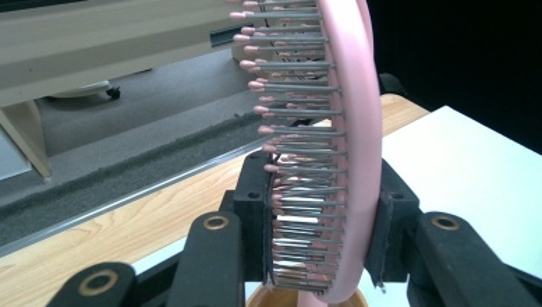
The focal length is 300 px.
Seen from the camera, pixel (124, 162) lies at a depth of 52.0 inches.
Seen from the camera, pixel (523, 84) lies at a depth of 37.4 inches.
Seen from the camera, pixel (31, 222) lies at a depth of 43.6 inches.
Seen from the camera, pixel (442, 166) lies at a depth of 14.5 inches.
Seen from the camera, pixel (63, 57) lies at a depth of 42.0 inches.
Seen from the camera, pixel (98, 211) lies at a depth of 44.6 inches.
